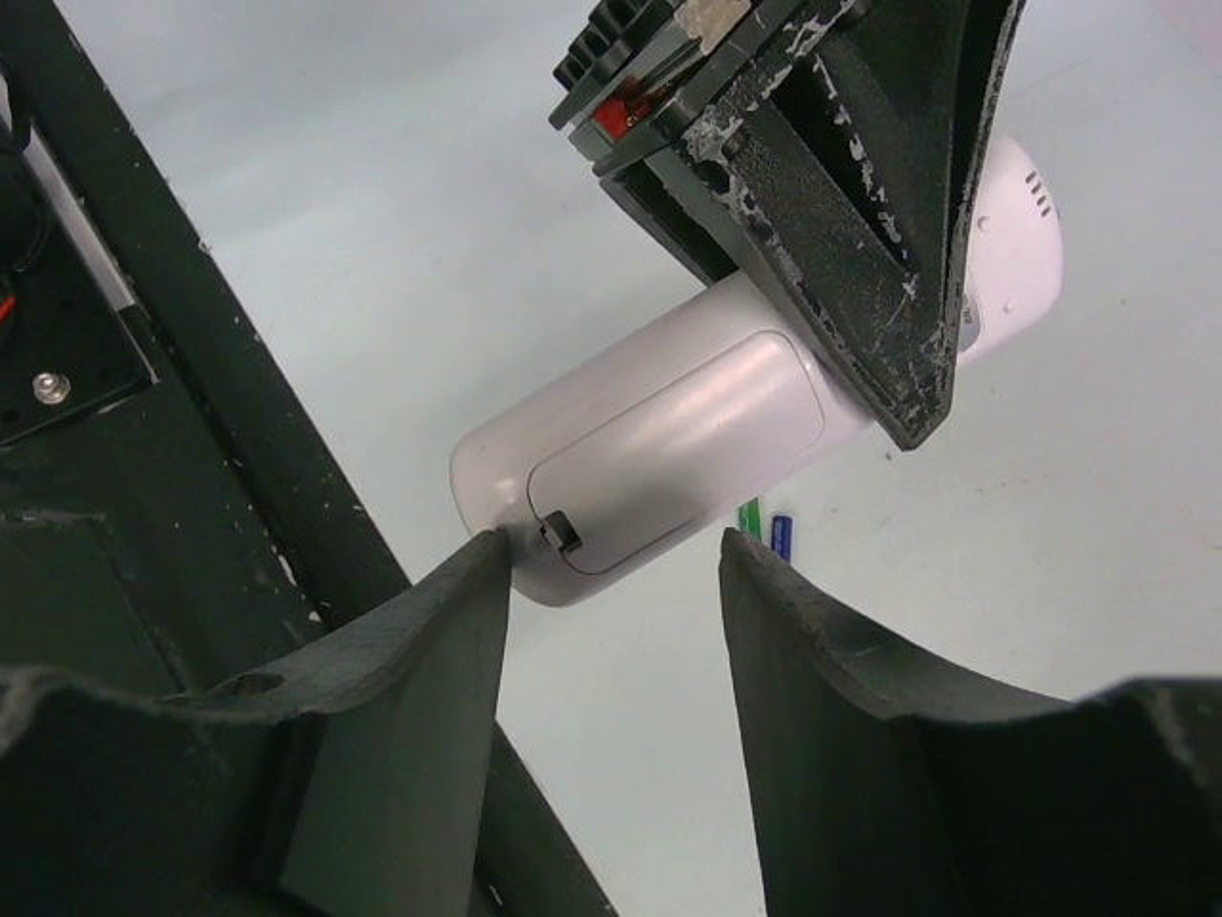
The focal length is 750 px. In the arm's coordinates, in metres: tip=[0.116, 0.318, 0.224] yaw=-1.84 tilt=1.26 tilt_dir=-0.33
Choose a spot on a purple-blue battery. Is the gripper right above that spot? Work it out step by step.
Purple-blue battery: at (783, 524)
Going straight down, the gripper lands at: (613, 547)
Offset right in the picture ≈ 0.117 m
Offset up in the picture ≈ 0.068 m
Picture right, in the arm's axes = (cos(yaw), sin(yaw)) = (cos(-1.84), sin(-1.84)) = (-0.266, -0.964)
Picture up, in the arm's axes = (-sin(yaw), cos(yaw)) = (0.964, -0.266)
Move = offset right · picture right + offset up · picture up = 0.117 · (-0.266, -0.964) + 0.068 · (0.964, -0.266) = (0.034, -0.131) m
Target = tip + move = (0.116, 0.318) + (0.034, -0.131) = (0.150, 0.187) m
Distance to move = √(0.034² + (-0.131)²) = 0.135 m
Lined up (within 0.02 m)? 0.135 ≥ 0.02, so no
